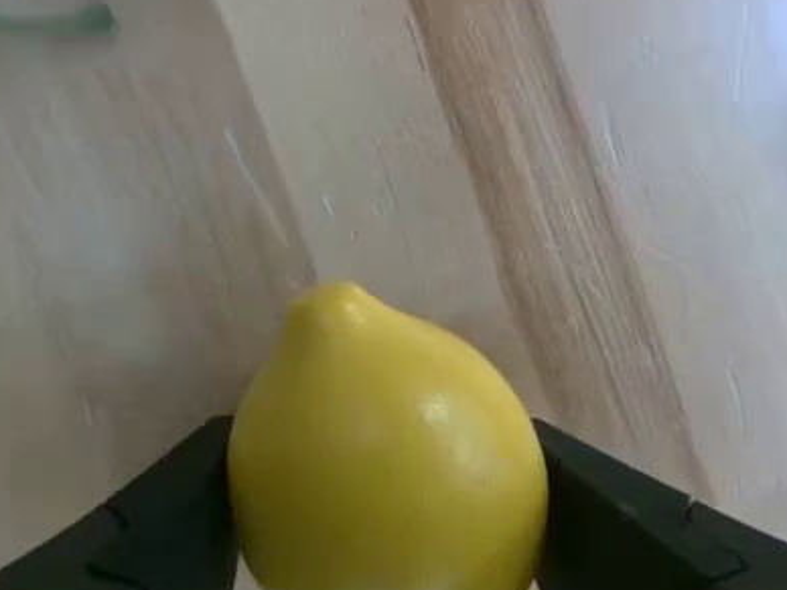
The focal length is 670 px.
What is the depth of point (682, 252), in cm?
12.4
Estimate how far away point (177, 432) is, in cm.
11.1
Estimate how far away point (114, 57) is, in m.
0.105
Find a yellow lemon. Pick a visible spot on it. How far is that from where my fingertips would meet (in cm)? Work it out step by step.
Where the fingertips would meet: pixel (396, 451), depth ≈ 10.9 cm
Yellow lemon: pixel (386, 469), depth ≈ 8.0 cm
Ahead = object depth − fingertip depth = 8.0 − 10.9 = -2.9 cm
Right of the fingertips ≈ -0.4 cm
Down from the fingertips ≈ -0.3 cm
Straight-line distance = √(ahead² + right² + down²) = √((-2.9)² + (-0.4)² + (-0.3)²) = 2.9 cm
